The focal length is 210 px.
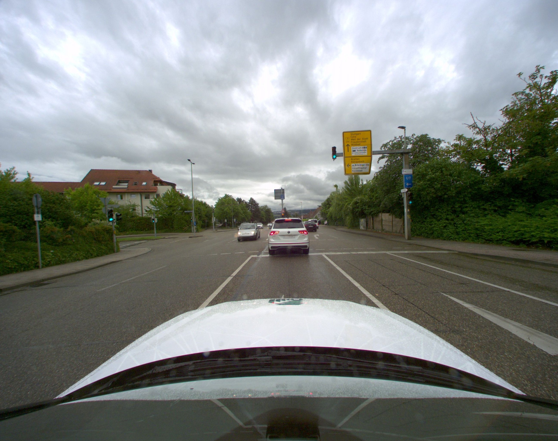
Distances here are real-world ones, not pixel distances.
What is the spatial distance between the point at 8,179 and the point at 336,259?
18.0 metres

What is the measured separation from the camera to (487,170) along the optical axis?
12.5 m

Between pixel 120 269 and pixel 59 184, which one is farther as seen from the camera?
pixel 59 184

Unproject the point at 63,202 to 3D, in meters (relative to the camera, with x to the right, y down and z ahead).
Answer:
(-12.05, -0.93, 11.46)

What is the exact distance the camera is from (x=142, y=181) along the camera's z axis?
154 feet

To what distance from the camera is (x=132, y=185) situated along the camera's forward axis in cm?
4504

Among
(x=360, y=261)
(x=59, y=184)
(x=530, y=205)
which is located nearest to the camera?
(x=360, y=261)

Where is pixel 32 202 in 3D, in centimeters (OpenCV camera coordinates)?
(-1212, -80, 1010)

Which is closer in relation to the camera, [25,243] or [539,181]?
[25,243]

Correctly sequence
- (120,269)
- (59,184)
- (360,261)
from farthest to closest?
(59,184) → (120,269) → (360,261)

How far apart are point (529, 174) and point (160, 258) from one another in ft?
62.6

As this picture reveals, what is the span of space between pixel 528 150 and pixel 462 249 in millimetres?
6542

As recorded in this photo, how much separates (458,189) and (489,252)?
4.75m

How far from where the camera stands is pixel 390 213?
20040 millimetres

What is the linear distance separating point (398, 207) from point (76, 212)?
2148 cm

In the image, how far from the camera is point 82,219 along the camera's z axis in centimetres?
1233

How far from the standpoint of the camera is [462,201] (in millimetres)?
12774

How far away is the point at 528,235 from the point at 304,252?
10307 millimetres

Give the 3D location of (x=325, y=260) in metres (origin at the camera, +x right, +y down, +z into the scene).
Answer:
(1.60, 1.51, 7.75)

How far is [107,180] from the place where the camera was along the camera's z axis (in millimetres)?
45127

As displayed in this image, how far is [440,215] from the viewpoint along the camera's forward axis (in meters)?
13.4

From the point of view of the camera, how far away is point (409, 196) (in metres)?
14.2
